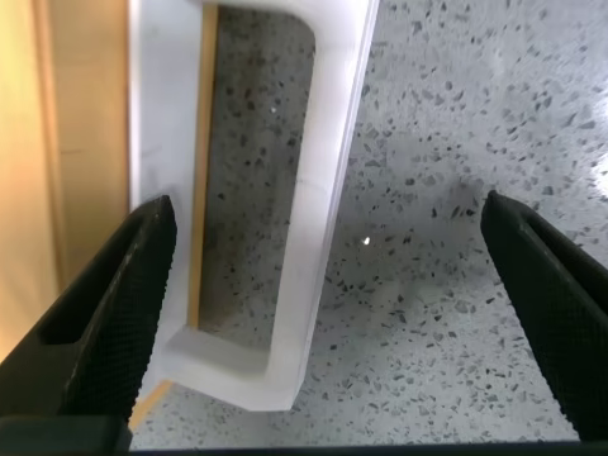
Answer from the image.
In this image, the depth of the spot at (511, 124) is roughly five inches.
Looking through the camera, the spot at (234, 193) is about seven inches away.
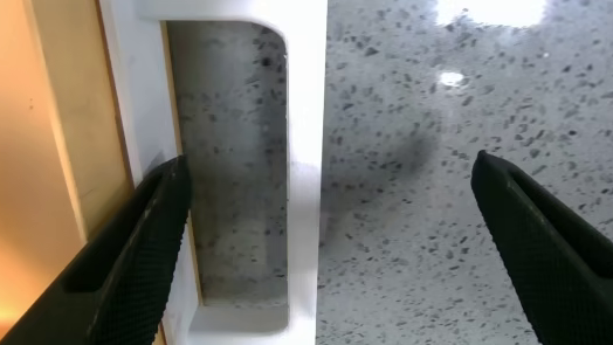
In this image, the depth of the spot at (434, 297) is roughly seven inches.
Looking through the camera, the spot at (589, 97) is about six inches away.
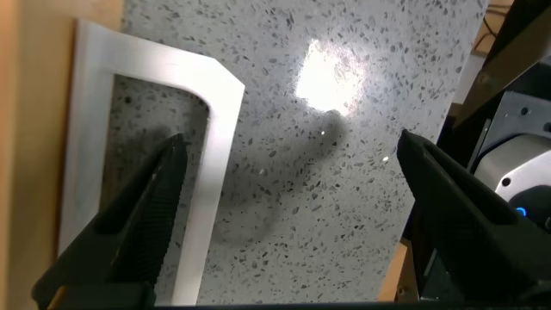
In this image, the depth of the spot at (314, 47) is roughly six inches.
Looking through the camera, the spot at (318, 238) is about seven inches away.
